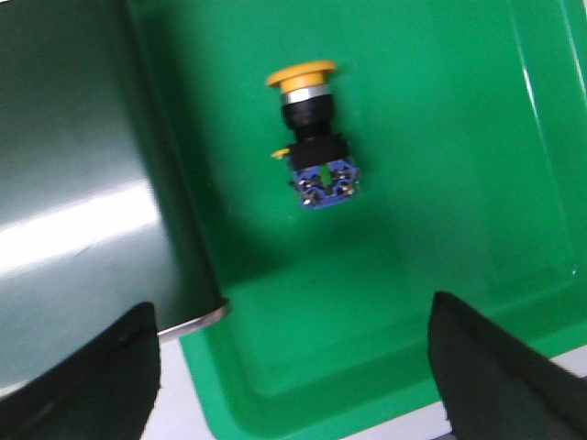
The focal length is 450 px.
Q1. What vertical jog, in the gripper's own frame, puts the fingertips in line with the green tray at pixel 440,137, in mm?
A1. 16 mm up

Q2. Approach-axis distance from fingertips to the green tray at pixel 440,137, please. Answer in mm.
A2. About 173 mm

Q3. State whether the green tray at pixel 440,137 appears left or right of the gripper.
A3. Right

